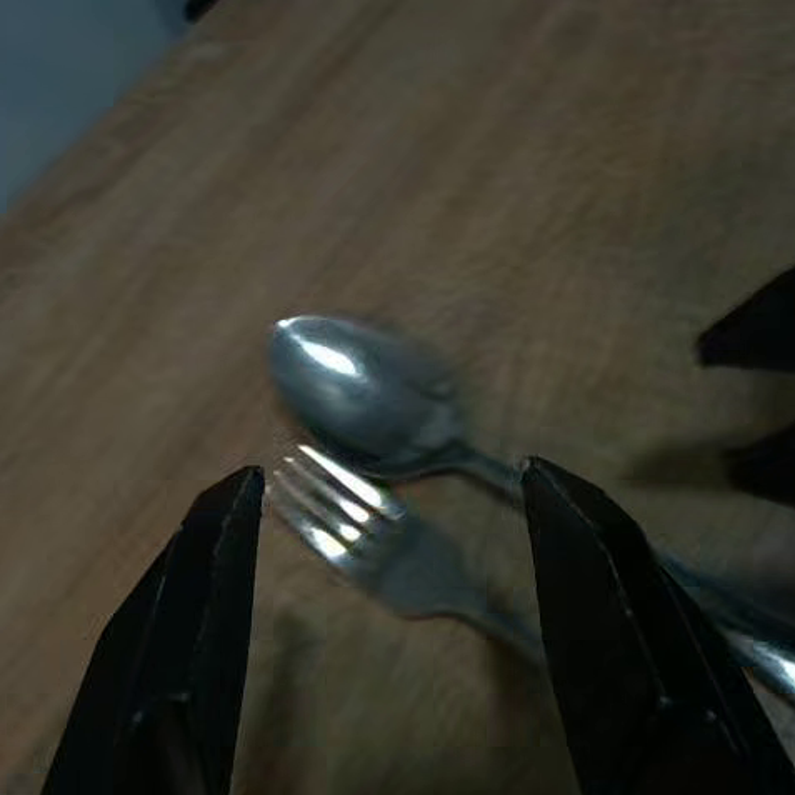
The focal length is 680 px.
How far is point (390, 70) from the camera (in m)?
0.323
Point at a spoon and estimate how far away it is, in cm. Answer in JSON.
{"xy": [369, 392], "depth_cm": 18.5}
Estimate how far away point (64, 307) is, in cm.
30.2
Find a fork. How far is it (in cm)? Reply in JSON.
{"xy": [350, 520], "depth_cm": 18.3}
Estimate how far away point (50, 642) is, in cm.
19.5
